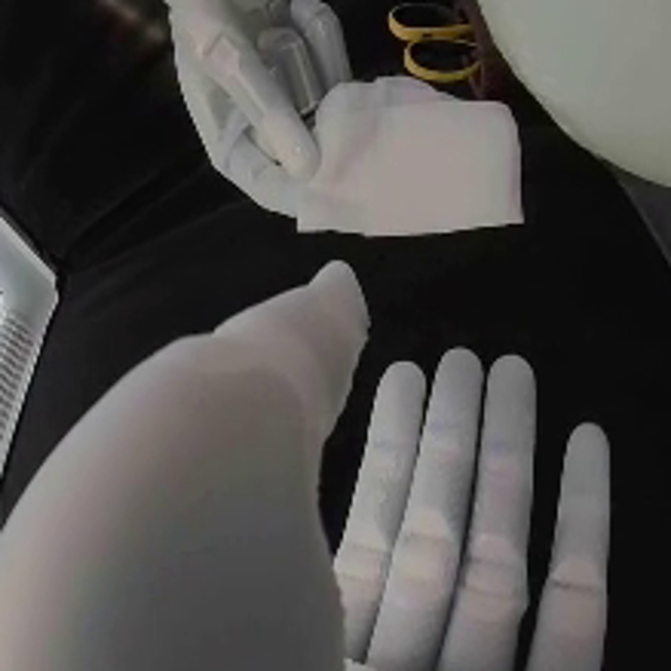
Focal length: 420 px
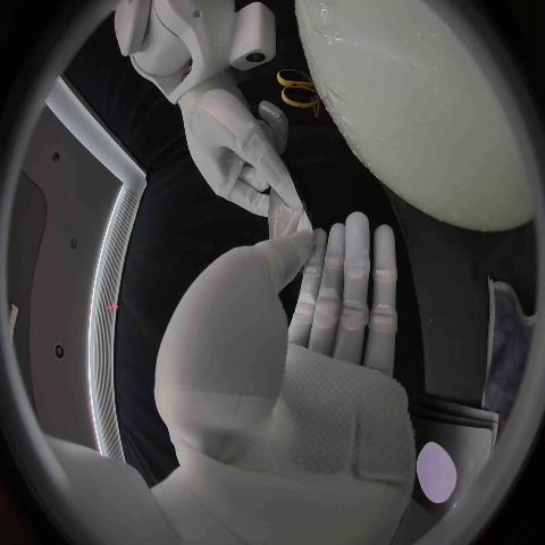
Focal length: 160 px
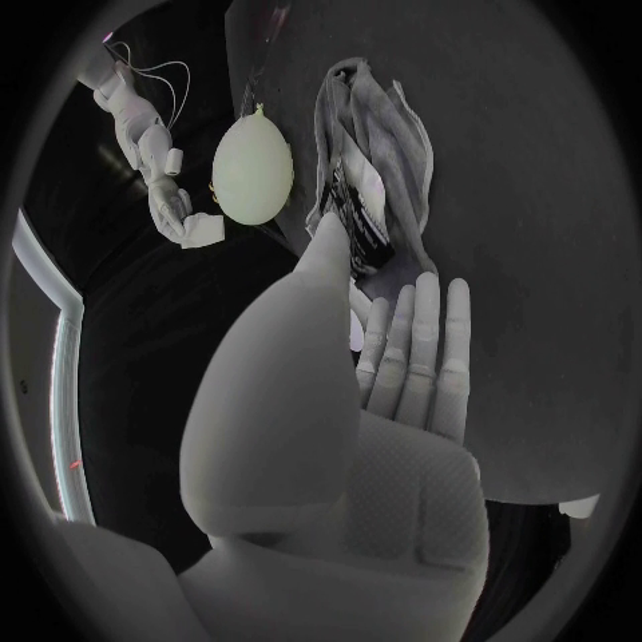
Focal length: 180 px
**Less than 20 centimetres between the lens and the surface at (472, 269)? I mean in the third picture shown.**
Yes.

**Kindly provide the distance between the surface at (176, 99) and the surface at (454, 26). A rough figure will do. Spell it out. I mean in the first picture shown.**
Ninety centimetres.

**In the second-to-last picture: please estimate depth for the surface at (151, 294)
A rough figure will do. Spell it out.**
Seventy-five centimetres.

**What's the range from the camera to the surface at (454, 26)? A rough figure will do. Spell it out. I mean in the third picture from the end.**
Thirty-eight centimetres.

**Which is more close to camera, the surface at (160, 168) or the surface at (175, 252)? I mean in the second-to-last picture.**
The surface at (175, 252).

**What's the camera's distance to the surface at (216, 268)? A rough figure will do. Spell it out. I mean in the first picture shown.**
One hundred three centimetres.

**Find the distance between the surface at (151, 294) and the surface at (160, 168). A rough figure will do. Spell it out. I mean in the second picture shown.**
Ninety-one centimetres.

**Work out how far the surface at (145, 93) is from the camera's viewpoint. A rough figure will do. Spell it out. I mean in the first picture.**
One hundred four centimetres.

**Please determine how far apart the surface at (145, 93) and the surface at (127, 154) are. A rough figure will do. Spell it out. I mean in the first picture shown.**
Eighteen centimetres.

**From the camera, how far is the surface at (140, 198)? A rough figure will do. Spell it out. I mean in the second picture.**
One hundred centimetres.

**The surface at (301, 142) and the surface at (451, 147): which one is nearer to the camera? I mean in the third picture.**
The surface at (451, 147).

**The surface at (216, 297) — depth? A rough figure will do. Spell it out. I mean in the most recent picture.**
Seventy-eight centimetres.

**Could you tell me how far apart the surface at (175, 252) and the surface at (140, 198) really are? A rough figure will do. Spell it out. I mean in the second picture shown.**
Eighty-two centimetres.

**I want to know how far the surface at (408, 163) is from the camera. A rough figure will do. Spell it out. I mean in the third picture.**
Twelve centimetres.

